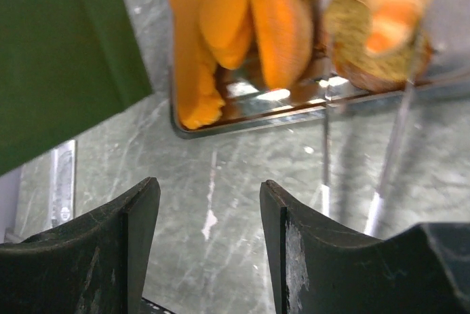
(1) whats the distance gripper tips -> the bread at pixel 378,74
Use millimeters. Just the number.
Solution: 196
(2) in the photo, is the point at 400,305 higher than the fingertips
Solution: no
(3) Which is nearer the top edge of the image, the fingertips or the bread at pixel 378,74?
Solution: the bread at pixel 378,74
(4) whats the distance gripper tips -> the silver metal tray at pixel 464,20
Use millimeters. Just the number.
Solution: 263
